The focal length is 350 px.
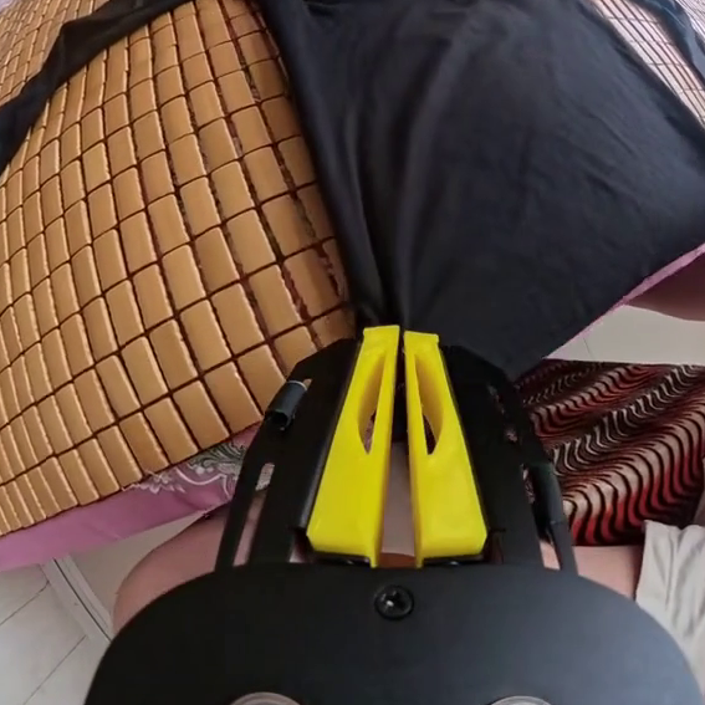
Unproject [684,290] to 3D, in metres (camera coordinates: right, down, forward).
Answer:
(0.510, -0.090, 0.377)

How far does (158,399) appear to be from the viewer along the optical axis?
196 millimetres

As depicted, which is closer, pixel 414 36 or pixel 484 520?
pixel 484 520

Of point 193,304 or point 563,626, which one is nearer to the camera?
point 563,626

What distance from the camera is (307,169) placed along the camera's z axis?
0.660 ft

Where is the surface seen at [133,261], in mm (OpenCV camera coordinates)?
(-141, -54, 197)

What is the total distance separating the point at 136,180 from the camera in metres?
0.198

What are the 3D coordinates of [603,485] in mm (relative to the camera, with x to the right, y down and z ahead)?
(201, 114, 228)

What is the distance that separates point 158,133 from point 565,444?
452 millimetres

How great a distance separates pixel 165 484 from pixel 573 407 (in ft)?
1.374

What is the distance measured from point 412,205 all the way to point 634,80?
28.7 cm

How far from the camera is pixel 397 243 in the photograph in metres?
0.199

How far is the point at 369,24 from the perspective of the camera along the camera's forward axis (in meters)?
0.195

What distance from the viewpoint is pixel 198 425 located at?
19.8 centimetres

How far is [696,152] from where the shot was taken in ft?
0.640

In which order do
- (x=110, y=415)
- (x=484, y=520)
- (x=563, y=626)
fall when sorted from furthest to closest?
(x=110, y=415) > (x=484, y=520) > (x=563, y=626)

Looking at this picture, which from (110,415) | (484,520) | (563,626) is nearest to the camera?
(563,626)

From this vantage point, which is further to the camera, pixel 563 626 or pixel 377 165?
pixel 377 165

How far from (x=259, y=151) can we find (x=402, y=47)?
5.29 inches

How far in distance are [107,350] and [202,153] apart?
0.138 meters

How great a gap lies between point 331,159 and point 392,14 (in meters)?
0.152

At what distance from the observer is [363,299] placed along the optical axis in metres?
0.199

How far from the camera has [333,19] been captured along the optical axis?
193 millimetres
